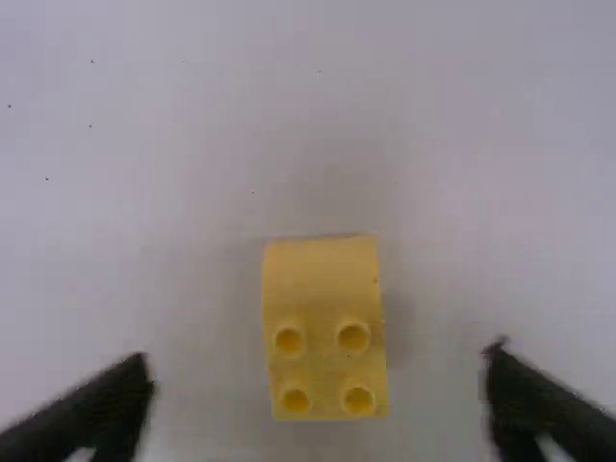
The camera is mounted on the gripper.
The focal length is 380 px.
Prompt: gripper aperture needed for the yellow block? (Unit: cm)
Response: about 3.0 cm

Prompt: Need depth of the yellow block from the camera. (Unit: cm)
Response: about 9.4 cm

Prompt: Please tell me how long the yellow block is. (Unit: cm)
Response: about 4.7 cm

